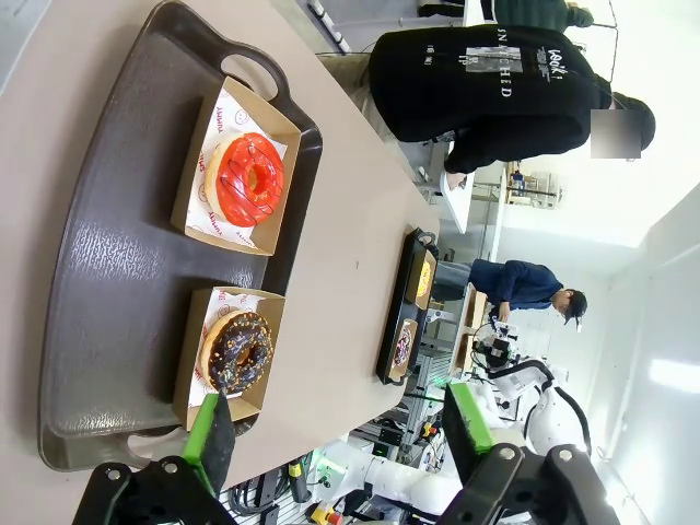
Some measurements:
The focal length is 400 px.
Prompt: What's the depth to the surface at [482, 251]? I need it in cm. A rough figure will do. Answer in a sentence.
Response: The z-distance from the camera to the surface at [482, 251] is 414 centimeters.

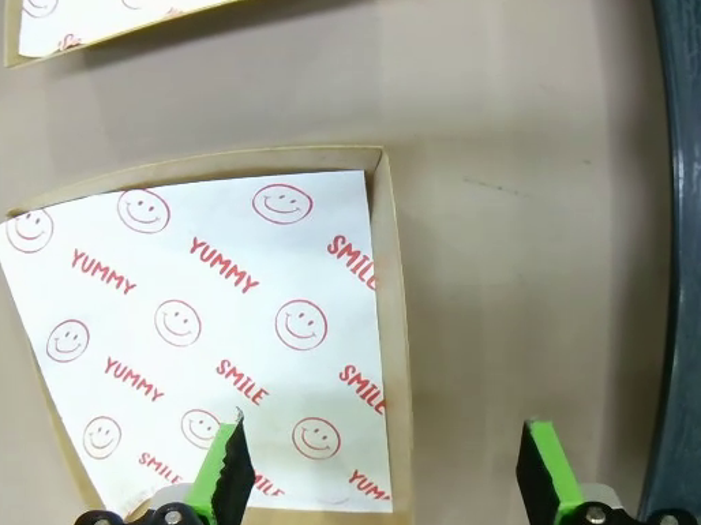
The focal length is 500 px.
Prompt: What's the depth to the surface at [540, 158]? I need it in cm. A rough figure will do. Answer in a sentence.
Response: The z-distance from the camera to the surface at [540, 158] is 14 centimeters.

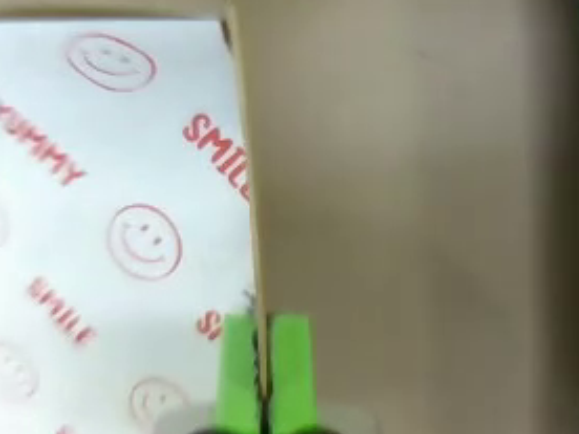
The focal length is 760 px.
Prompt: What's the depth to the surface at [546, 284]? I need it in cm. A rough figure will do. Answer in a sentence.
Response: The z-distance from the camera to the surface at [546, 284] is 21 centimeters.

